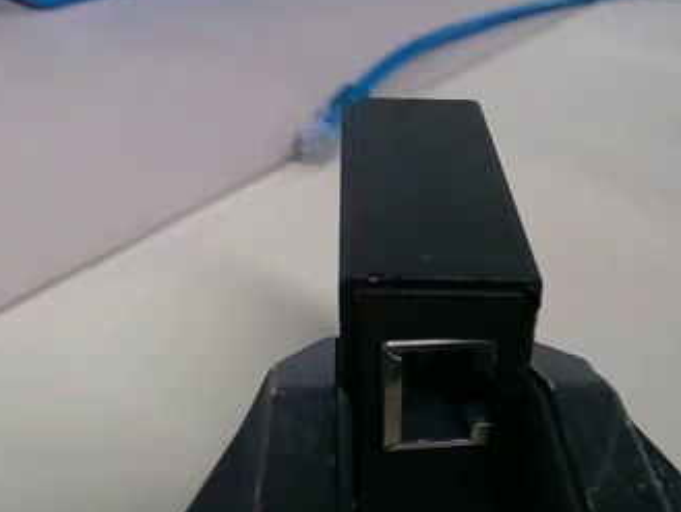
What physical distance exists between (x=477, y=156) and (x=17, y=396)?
0.097m

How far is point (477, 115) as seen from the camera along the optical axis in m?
0.110

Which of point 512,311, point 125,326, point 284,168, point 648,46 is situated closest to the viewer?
point 512,311

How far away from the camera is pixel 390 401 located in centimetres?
7.8

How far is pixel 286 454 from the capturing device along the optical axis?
70 millimetres

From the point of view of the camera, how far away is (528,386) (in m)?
0.079

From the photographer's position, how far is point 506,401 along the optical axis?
0.261 feet

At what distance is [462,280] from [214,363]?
0.087m

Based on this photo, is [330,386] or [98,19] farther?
[98,19]

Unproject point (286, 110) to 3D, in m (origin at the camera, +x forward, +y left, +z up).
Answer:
(0.246, 0.016, 0.042)

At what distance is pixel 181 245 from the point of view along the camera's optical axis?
0.189 metres

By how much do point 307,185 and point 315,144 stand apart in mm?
16

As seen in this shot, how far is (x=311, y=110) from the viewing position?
24.6cm

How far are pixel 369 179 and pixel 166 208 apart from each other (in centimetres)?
11.7

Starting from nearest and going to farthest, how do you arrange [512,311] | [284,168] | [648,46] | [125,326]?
[512,311], [125,326], [284,168], [648,46]

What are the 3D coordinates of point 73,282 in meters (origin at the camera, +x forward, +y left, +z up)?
(0.178, 0.058, -0.006)

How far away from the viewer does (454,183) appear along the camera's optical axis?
0.093m

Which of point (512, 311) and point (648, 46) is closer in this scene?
point (512, 311)

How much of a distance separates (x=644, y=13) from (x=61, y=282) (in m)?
0.236

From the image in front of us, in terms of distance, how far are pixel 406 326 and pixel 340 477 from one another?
17mm

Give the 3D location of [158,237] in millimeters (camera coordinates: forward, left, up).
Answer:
(192, 42, 4)

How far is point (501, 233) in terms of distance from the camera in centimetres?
8.3
